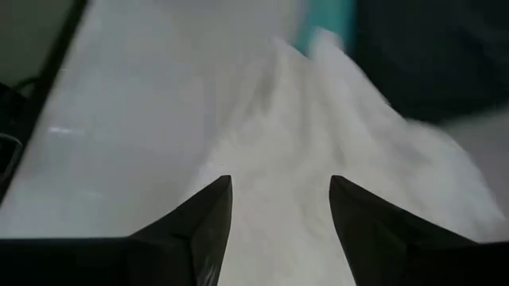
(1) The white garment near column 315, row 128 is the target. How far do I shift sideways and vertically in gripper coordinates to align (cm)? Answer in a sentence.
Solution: You'd move 5.6 centimetres right and 3.1 centimetres down.
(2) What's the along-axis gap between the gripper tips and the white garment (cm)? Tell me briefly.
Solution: 18.4 centimetres along the approach axis.
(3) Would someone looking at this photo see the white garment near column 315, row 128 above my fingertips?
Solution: Yes.
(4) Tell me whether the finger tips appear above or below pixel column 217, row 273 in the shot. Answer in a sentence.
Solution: The finger tips appear above pixel column 217, row 273 in the shot.
